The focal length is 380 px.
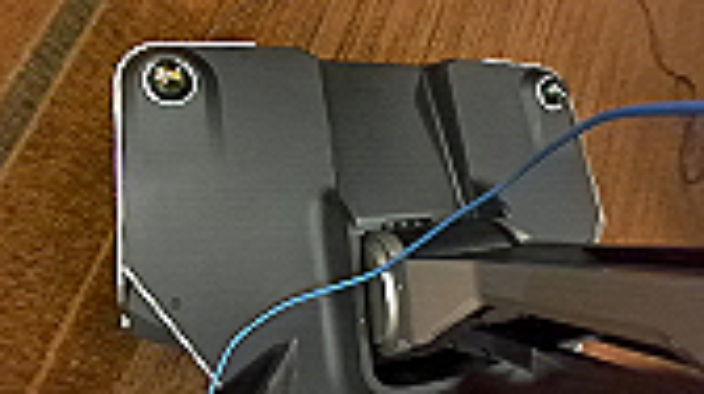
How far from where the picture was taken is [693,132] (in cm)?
117.8

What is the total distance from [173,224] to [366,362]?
9.19 inches

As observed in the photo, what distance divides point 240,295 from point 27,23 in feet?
1.990

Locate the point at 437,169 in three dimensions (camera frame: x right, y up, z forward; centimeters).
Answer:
(12.0, 3.8, 52.9)

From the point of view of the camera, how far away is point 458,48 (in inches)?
36.31

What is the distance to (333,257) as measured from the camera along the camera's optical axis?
40.0 centimetres

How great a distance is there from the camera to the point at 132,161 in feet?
1.229

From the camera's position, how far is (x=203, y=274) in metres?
0.374

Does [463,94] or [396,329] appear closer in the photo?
[396,329]

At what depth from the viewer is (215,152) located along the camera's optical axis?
15.88 inches

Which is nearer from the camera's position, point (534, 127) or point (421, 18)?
point (534, 127)

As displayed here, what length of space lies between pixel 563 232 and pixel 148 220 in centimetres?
54.0

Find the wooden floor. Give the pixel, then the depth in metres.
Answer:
(52,211), 0.601 metres

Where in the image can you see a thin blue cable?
[475, 203]

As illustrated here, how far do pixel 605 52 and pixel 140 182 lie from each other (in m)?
1.245

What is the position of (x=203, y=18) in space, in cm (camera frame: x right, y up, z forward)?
(-27.8, 33.4, 71.1)

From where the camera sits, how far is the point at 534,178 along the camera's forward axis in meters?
0.552

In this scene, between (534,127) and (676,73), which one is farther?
(676,73)

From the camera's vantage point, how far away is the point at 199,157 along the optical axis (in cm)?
39.7
